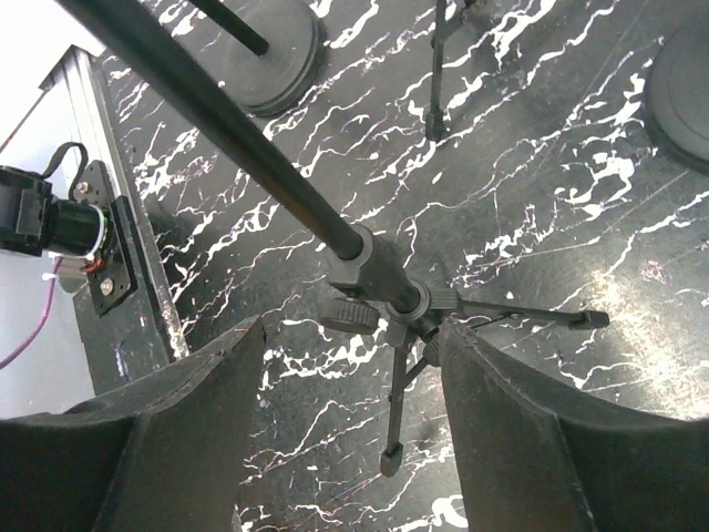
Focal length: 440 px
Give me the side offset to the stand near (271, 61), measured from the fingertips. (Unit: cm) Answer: left 7.7 centimetres
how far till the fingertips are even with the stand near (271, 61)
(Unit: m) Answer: about 0.328 metres
